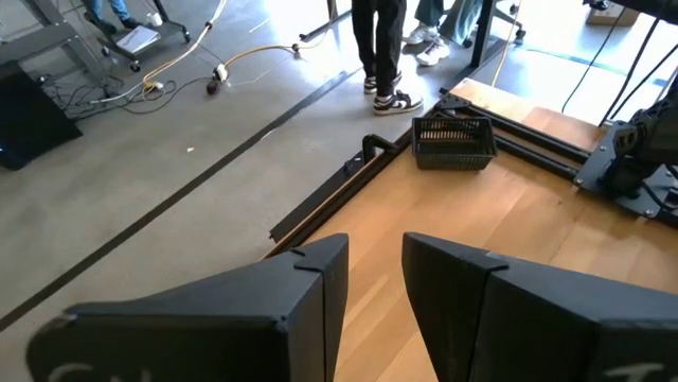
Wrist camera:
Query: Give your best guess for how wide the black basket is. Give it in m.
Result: approx. 0.164 metres
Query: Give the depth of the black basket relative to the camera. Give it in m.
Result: approx. 0.745 metres
